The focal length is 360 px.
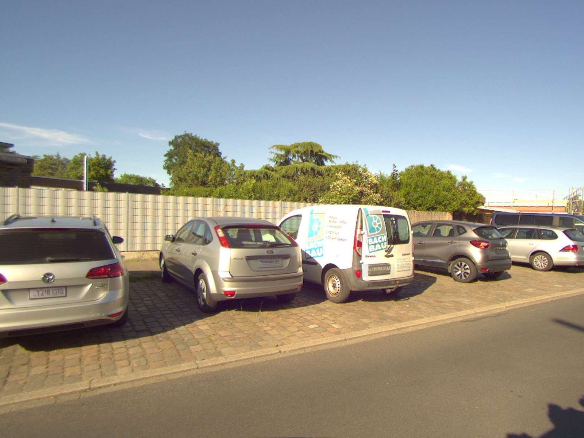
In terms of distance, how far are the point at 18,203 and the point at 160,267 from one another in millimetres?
4583

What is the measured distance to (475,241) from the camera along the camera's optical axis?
9.19 metres

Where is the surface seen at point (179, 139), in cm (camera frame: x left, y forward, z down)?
(2361, 7586, -1604)

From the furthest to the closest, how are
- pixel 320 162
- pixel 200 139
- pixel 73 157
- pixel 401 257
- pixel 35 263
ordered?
pixel 200 139 → pixel 73 157 → pixel 320 162 → pixel 401 257 → pixel 35 263

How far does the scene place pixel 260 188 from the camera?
684 inches

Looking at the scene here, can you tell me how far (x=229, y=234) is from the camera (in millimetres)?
5675

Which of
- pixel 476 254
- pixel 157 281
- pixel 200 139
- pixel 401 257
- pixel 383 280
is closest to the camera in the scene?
pixel 383 280

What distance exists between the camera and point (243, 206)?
12.3 m

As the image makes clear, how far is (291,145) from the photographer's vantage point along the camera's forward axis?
71.2 feet

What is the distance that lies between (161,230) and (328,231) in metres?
6.23

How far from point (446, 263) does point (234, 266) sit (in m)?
6.74

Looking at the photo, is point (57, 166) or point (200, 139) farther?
point (200, 139)

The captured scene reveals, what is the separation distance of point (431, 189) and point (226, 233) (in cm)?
1480

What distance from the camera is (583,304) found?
672 cm

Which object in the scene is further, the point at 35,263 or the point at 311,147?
the point at 311,147

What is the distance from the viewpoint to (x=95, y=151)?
2246 inches

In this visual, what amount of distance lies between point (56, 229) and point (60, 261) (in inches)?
14.9

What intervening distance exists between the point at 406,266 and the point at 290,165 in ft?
42.7

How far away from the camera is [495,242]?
935 centimetres

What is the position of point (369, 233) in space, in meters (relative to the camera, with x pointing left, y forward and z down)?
(-1.39, 6.42, 0.24)

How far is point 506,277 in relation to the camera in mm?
9889

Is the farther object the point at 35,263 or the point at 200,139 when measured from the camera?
the point at 200,139

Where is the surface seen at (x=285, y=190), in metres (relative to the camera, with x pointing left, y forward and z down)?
(0.31, 16.80, -1.29)
